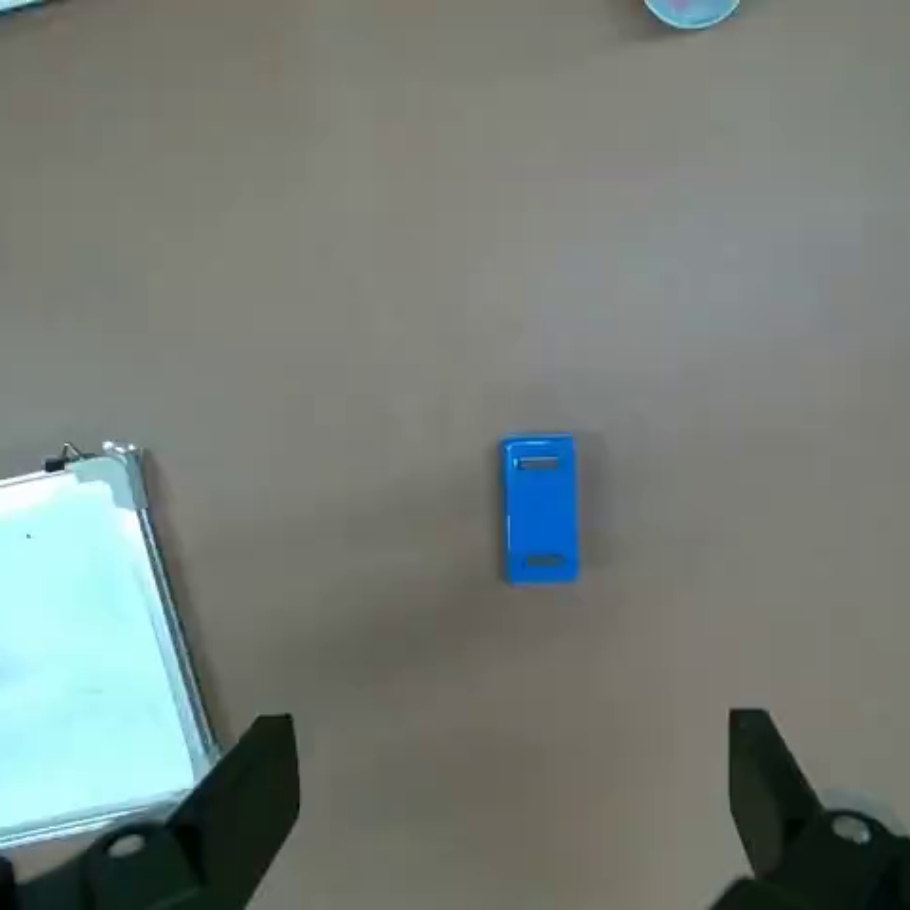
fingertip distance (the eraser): 383 mm
